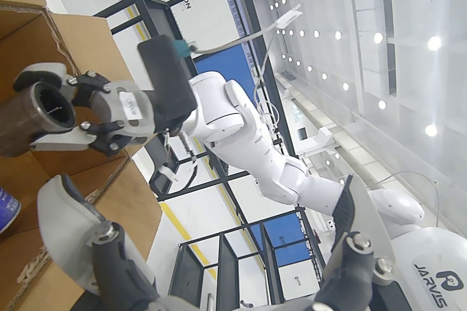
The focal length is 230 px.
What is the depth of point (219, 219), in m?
3.158
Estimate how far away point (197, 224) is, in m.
2.453
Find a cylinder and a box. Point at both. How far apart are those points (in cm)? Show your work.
Cylinder: at (8, 128), depth ≈ 19.1 cm
Box: at (4, 295), depth ≈ 16.6 cm
Offset in the image plane ≈ 13.7 cm
Depth offset = 19.1 − 16.6 = 2.5 cm
Straight-line distance = √(offset in the image plane² + depth offset²) = √(13.7² + 2.5²) = 13.9 cm
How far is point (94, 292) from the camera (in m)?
0.079
